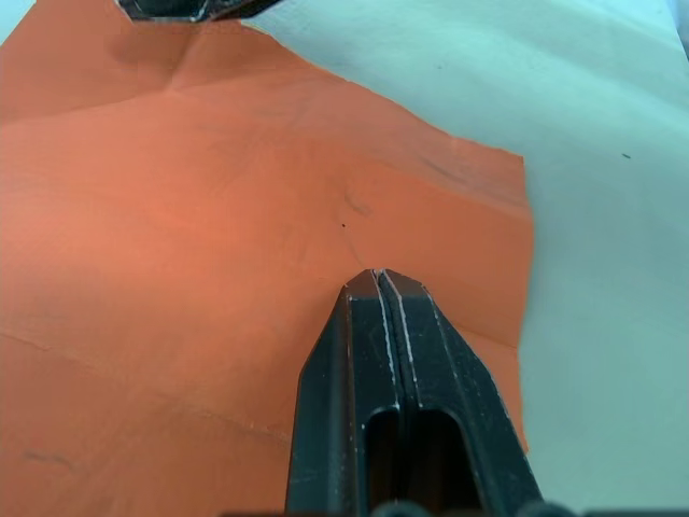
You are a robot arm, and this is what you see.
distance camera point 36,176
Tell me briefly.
Roughly 0.100 m.
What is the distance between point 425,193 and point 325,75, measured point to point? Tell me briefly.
Looks like 0.062 m.
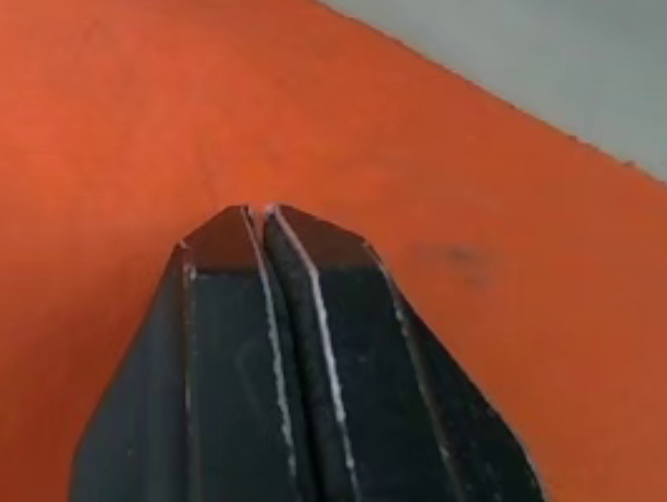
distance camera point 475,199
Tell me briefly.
Roughly 0.111 m.
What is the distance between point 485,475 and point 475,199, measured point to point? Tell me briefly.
Looks like 0.050 m.
